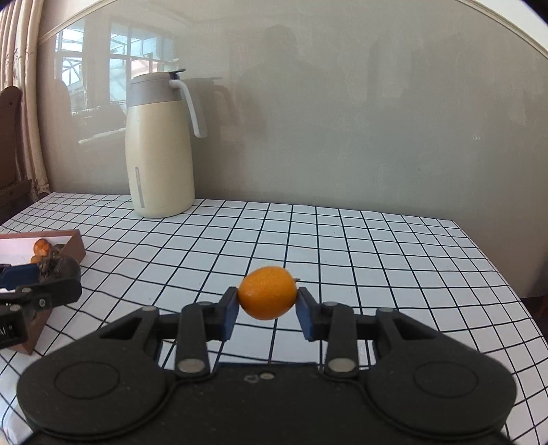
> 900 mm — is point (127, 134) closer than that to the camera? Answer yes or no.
yes
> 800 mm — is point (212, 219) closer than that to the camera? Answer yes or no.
yes
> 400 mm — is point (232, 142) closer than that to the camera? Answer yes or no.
no
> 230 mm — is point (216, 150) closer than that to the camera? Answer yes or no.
no
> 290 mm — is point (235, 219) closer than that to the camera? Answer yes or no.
no
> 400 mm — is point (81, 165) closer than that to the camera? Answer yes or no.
no
